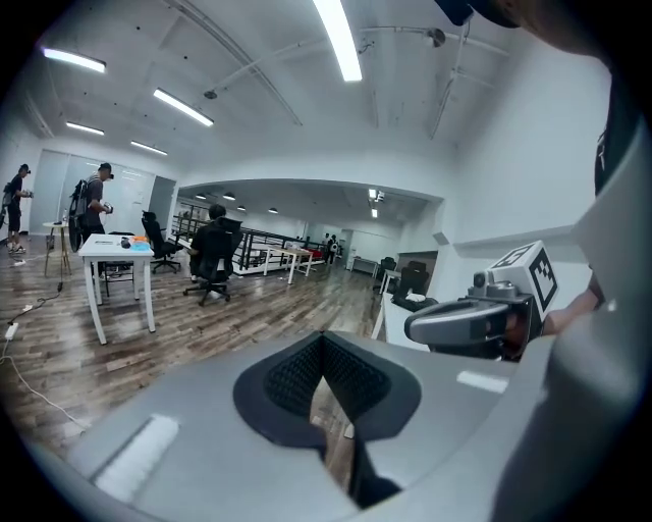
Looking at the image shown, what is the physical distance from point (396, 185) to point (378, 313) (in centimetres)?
232.9

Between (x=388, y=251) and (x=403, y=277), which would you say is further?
(x=388, y=251)

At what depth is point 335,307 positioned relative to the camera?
8.951ft

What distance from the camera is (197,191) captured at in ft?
14.204

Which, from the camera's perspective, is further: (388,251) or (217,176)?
(388,251)

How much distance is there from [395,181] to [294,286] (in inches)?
110.60

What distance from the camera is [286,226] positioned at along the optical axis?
17.055ft

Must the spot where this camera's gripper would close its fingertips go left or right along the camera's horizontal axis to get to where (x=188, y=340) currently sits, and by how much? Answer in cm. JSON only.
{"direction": "left", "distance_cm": 123.2}

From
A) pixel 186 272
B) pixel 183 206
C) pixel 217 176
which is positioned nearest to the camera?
pixel 186 272

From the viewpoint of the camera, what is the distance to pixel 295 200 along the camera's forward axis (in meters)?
5.005

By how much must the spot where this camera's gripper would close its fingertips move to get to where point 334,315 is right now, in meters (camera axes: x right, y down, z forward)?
(0.203, 0.890, 2.270)

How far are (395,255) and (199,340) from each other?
19.181 feet

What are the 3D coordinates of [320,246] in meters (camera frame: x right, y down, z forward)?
(-0.042, -0.389, 5.442)

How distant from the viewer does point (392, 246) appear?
539.5 cm

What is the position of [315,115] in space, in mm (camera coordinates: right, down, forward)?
(-119, -2741, 2352)

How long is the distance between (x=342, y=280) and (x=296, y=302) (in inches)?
106.15

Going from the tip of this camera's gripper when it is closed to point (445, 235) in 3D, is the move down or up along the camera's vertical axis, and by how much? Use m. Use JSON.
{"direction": "up", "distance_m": 0.361}

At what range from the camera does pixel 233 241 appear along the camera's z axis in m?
1.927

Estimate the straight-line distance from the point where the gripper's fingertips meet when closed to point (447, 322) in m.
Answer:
0.102

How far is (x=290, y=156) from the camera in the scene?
271.3cm

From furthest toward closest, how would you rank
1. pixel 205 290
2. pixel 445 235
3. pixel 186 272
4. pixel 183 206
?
1. pixel 183 206
2. pixel 186 272
3. pixel 205 290
4. pixel 445 235

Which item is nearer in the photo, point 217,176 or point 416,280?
point 416,280

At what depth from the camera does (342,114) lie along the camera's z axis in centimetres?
222.9

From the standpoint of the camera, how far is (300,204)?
199.80 inches

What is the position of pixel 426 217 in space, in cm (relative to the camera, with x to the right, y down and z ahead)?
(276.1, -104.1, 353.0)

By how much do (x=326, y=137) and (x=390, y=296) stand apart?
2.886 meters

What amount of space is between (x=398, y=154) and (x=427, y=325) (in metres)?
2.810
